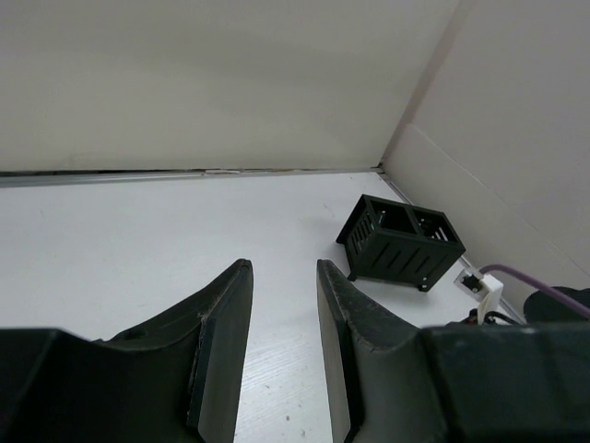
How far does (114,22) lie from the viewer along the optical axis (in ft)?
1.758

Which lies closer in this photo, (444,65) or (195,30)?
(195,30)

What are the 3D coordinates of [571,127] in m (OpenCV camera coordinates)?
(0.533, -0.193, 0.695)

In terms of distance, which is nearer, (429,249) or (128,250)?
(128,250)

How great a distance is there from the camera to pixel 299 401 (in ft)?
1.586

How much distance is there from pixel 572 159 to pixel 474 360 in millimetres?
863

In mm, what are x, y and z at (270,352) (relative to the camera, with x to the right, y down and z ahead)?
(-39, 182, 522)

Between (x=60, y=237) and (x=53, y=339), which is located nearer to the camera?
(x=53, y=339)

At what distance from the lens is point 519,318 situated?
791 mm

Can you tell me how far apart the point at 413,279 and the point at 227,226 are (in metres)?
0.373

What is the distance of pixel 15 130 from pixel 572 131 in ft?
3.269

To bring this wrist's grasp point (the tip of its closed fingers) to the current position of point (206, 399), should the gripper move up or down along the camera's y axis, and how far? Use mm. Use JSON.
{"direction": "down", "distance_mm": 21}

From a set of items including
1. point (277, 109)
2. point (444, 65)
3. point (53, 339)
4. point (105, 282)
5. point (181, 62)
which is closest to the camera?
point (53, 339)

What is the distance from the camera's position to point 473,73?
0.836 meters

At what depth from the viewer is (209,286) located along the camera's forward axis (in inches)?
4.27

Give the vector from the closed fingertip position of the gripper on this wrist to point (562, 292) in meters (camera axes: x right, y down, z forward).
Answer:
(0.279, 0.051, 0.217)

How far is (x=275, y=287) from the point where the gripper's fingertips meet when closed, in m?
0.471

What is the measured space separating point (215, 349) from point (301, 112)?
79.5 cm

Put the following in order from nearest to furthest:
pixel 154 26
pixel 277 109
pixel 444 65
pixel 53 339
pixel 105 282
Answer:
pixel 53 339 < pixel 105 282 < pixel 154 26 < pixel 277 109 < pixel 444 65

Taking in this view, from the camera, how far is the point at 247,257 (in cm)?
64.0

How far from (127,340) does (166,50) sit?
25.36 inches

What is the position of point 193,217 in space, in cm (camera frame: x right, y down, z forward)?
(-19.3, -1.7, 66.7)

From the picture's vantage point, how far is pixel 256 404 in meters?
0.462

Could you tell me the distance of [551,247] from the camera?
0.755 meters

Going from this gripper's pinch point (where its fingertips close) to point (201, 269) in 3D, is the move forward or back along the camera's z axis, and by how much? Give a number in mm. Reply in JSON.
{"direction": "forward", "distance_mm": 436}

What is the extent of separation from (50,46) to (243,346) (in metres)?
0.600

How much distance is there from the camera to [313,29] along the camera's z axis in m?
0.699
